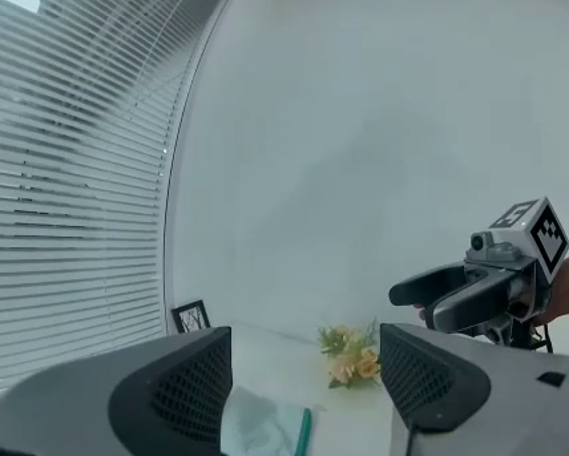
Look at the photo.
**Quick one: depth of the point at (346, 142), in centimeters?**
60.8

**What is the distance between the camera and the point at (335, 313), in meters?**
0.607

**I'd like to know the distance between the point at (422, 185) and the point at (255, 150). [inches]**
24.1

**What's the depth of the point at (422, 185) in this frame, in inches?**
19.6

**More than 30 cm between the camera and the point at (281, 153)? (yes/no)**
yes

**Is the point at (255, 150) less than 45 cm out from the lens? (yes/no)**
no

